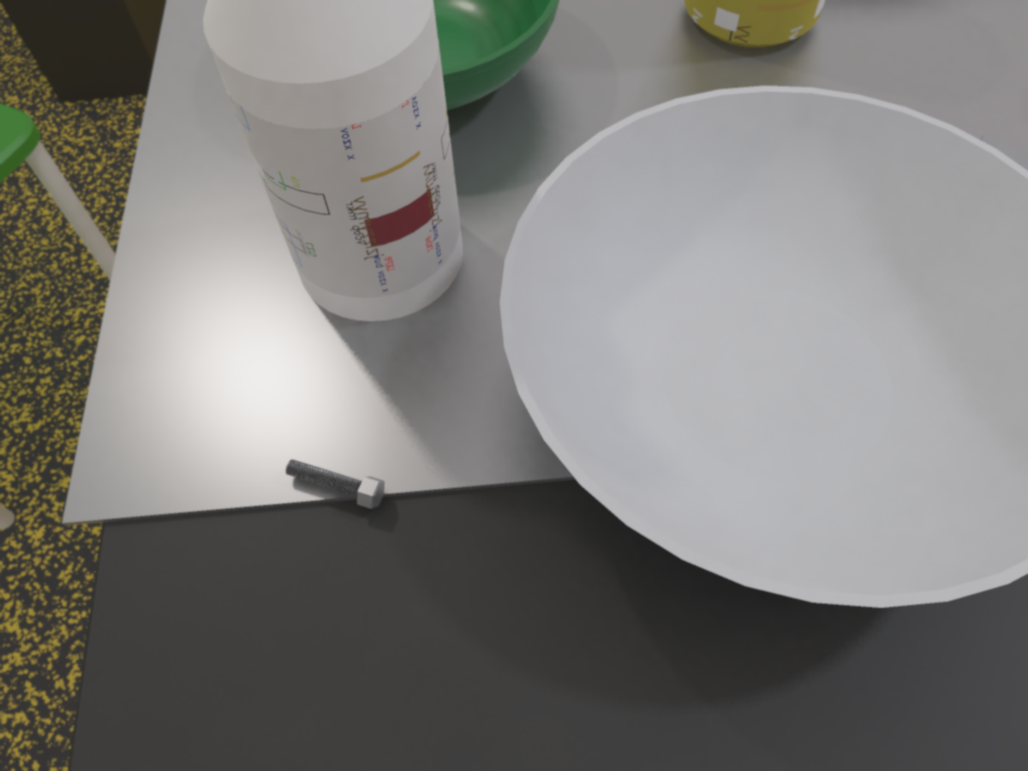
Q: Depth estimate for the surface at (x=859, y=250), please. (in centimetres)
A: 32.3
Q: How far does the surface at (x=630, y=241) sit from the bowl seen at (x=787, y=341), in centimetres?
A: 6.9
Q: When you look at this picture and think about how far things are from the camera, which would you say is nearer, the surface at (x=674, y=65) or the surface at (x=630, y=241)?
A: surface at (x=630, y=241)
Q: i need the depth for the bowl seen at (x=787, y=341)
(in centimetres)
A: 31.3
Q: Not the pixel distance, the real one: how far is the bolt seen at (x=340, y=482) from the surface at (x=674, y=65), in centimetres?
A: 25.3
